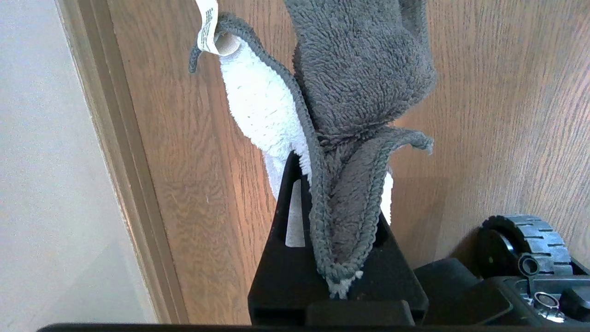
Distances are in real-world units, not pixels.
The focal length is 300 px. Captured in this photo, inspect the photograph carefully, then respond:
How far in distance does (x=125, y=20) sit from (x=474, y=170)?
57.3cm

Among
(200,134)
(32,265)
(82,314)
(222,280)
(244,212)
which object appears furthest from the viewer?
(222,280)

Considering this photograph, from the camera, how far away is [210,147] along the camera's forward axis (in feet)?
1.585

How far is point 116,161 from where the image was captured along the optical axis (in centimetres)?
42.3

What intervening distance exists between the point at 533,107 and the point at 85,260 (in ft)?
2.180

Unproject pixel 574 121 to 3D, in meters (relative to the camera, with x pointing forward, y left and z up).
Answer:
(0.455, -0.427, 0.079)

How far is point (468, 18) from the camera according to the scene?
0.400m

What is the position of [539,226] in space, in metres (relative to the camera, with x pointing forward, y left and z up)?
(0.442, -0.363, -0.079)

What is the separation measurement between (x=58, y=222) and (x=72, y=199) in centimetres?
3.1

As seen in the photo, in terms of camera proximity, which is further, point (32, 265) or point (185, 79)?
point (185, 79)

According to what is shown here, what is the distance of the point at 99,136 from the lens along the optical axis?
39.8cm

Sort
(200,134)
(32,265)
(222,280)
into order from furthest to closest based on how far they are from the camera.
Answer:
1. (222,280)
2. (200,134)
3. (32,265)

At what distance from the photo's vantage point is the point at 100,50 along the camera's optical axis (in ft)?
1.258

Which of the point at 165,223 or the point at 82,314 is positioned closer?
the point at 82,314

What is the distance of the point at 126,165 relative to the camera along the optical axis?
43.7 centimetres

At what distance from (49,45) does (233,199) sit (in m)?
0.317

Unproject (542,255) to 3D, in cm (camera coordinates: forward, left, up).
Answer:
(41.6, -34.6, -11.5)

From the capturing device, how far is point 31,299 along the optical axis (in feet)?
0.999

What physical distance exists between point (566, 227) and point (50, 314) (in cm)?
78.4

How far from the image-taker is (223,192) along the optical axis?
20.42 inches

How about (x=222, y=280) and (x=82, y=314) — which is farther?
(x=222, y=280)

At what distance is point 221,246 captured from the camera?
0.567m

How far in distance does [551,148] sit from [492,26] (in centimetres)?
22.5
